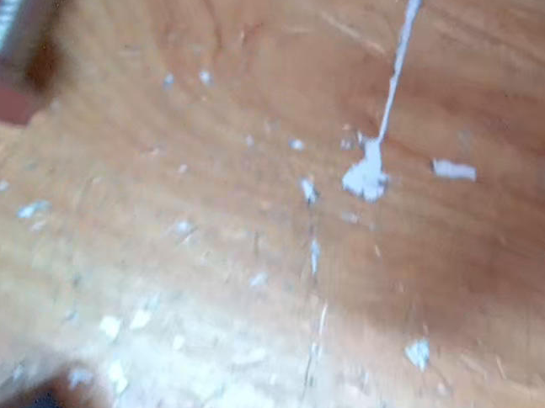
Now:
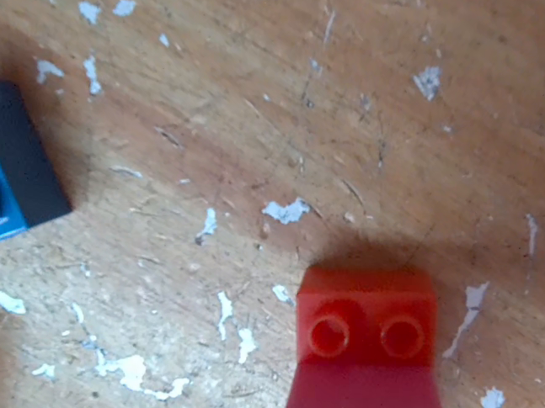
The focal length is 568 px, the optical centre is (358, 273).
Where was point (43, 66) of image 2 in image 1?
[73, 375]
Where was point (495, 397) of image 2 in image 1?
out of view
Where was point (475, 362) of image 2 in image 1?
out of view
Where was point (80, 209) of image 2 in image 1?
out of view
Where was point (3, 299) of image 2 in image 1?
out of view
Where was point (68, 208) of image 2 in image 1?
out of view
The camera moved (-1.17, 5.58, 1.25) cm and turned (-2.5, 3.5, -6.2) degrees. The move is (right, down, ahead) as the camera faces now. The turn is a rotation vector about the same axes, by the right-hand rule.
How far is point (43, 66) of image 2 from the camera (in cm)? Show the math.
Match in image 1: (73, 375)
Lens distortion: small, but non-square pixels can throw off triangulation
Estimated depth ≈ 13.5 cm
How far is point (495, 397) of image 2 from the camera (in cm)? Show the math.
Match in image 1: out of view, so can't triangulate
Estimated depth ≈ 15.3 cm
